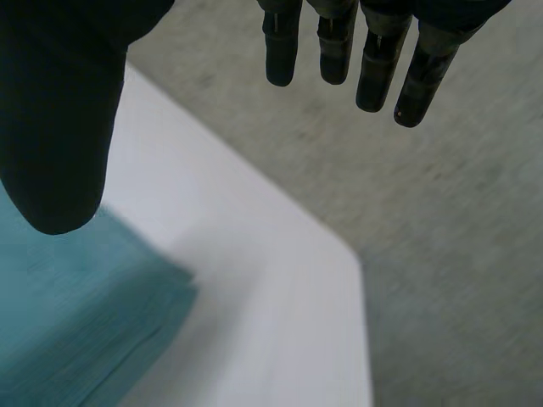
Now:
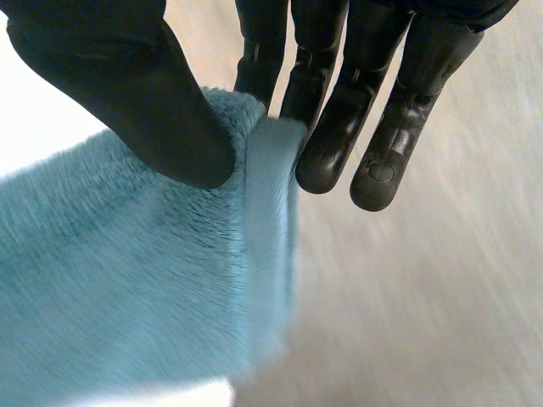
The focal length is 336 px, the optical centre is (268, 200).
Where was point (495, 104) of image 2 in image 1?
out of view
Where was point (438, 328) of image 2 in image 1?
out of view
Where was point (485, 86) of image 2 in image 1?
out of view
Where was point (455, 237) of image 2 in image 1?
out of view
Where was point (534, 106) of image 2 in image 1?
out of view
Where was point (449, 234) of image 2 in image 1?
out of view
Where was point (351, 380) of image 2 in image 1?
out of view
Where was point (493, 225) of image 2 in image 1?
out of view
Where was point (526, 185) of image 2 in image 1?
out of view
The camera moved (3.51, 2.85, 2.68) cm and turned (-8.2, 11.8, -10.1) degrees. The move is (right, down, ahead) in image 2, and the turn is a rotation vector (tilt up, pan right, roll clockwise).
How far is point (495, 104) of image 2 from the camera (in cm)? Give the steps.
In image 1: out of view, so can't triangulate
Estimated depth: about 54.2 cm
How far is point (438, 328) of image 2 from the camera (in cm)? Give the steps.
In image 1: out of view, so can't triangulate
Estimated depth: about 66.1 cm
